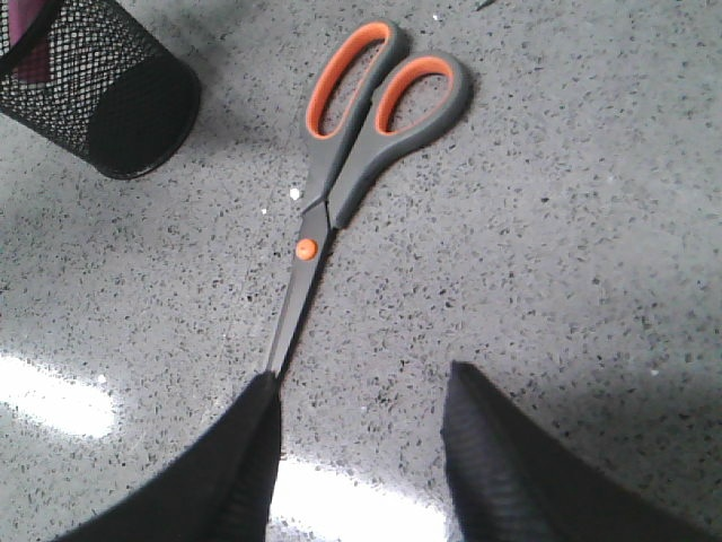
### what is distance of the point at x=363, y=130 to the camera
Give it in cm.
25.7 cm.

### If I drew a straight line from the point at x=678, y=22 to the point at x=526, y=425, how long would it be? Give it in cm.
21.3 cm.

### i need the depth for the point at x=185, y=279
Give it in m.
0.281 m.

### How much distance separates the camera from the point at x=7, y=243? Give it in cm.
34.3 cm.

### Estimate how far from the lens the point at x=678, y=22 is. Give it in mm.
228 mm.

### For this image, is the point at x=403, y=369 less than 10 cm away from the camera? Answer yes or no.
No.

